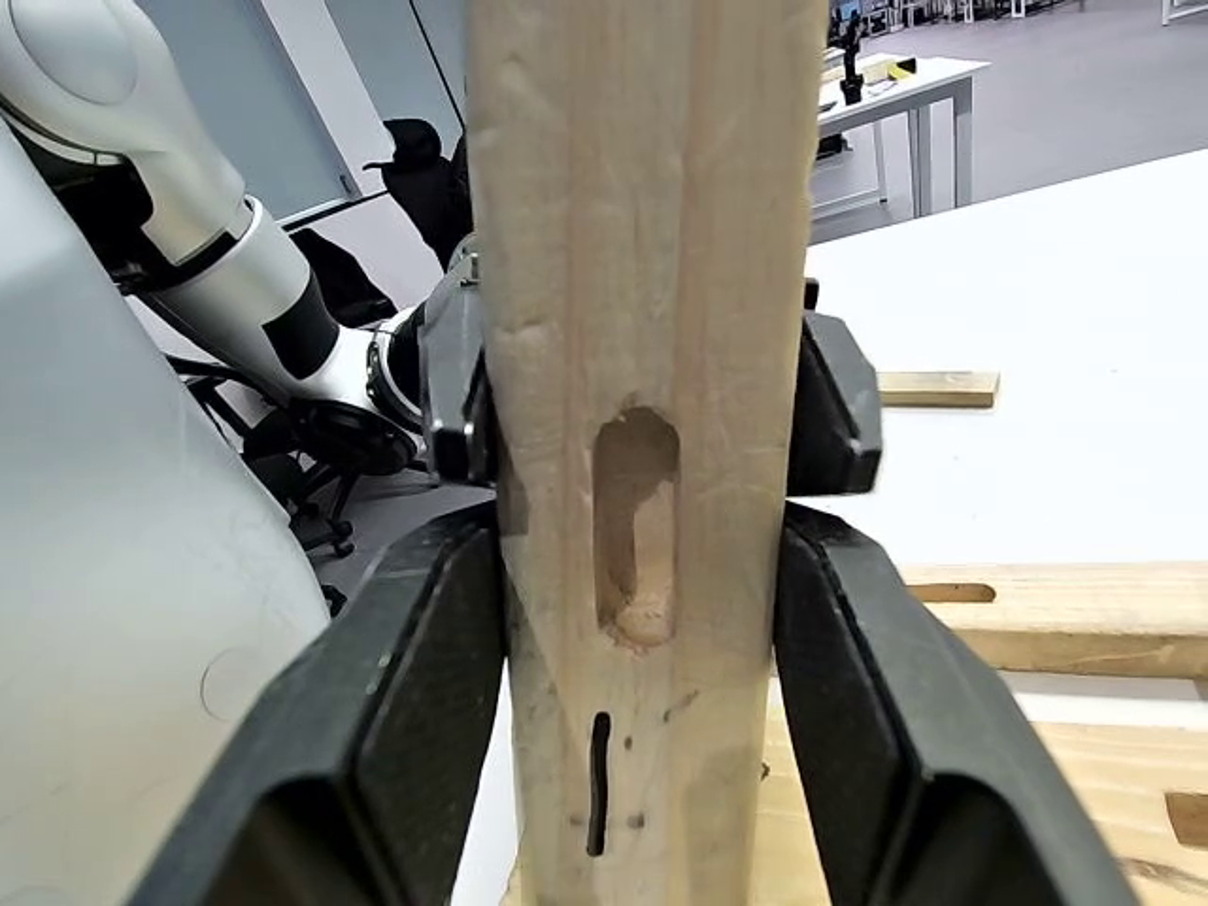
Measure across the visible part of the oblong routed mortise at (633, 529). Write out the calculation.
Physical span ≈ 1.1 cm
Endpoints: (593, 529), (674, 529)
Span in the image = 674 - 593 = 81 px
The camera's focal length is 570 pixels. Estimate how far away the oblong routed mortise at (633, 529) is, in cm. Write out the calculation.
Depth = focal length · physical span / span in the image = 570 · 1.1 / 81 = 7.7 cm
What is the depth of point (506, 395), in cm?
7.3
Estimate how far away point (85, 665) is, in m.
0.153
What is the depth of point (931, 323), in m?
0.429
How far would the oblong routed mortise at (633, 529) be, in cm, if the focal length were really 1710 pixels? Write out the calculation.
Depth = focal length · physical span / span in the image = 1710 · 1.1 / 81 = 23.2 cm
